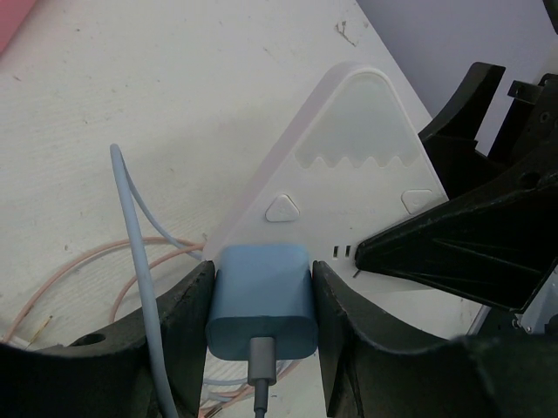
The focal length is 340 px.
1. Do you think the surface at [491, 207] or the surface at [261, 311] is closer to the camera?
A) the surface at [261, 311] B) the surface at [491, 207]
A
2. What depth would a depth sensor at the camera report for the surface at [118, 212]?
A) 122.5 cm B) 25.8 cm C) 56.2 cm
B
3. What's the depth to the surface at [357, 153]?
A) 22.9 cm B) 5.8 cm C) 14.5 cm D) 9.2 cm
C
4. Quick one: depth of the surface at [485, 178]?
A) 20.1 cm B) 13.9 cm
A
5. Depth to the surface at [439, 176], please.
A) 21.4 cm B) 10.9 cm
A
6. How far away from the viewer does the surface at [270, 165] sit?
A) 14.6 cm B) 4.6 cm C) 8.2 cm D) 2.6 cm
A
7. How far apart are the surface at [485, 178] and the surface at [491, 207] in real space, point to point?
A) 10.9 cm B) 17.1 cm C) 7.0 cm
C
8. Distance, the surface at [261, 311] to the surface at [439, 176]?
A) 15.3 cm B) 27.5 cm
A
